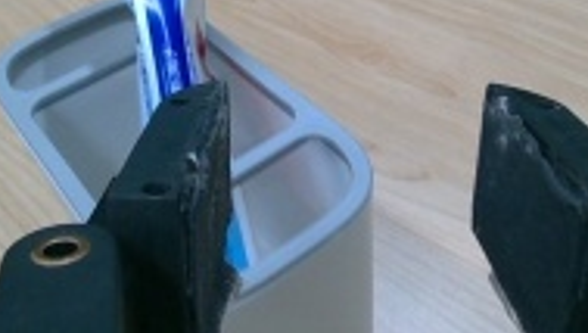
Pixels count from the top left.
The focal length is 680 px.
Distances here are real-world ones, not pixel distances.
spatial distance the spot at pixel (359, 20) to the spot at pixel (104, 253): 14.7 inches
spatial distance the holder at (297, 272) to the spot at pixel (514, 48): 10.5 inches
spatial distance the spot at pixel (79, 188) to the spot at pixel (60, 250): 5.3 inches
spatial distance the spot at pixel (294, 104) to the spot at pixel (119, 23): 3.8 inches
the holder at (297, 272) observed depth: 7.1 inches
the spot at pixel (119, 23) camera range: 10.6 inches
the spot at pixel (79, 188) camera depth: 7.9 inches
the spot at pixel (294, 104) z distance from camera: 8.5 inches
